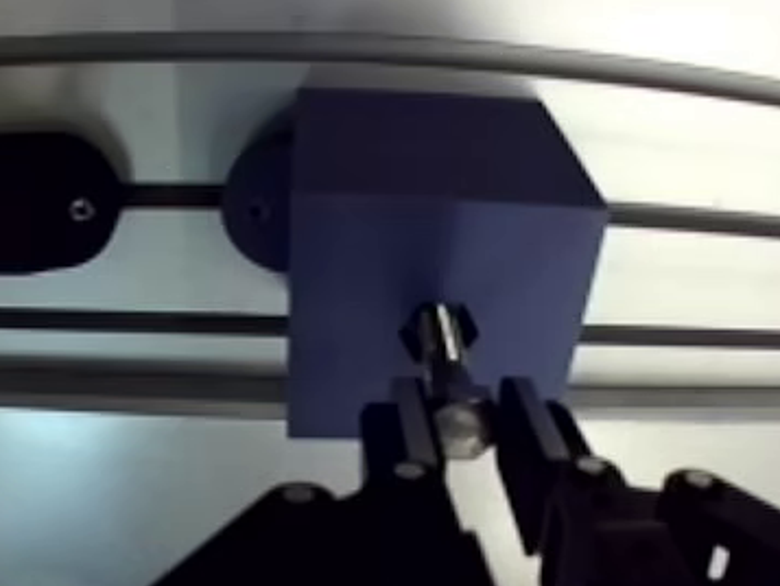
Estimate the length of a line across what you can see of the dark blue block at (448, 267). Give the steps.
True size ≈ 7.2 cm
Edge pixels: (291, 262), (591, 273)
Apparent size = √((591 - 291)² + (273 - 262)²) = 300 px
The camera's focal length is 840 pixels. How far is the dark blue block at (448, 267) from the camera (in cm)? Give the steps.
Depth = focal length · true size / apparent size = 840 · 7.2 / 300 = 20.2 cm
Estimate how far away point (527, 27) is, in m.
0.228
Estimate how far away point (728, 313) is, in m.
0.287
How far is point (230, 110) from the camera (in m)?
0.245
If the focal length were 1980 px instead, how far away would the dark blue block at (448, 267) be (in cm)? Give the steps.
Depth = focal length · true size / apparent size = 1980 · 7.2 / 300 = 47.5 cm
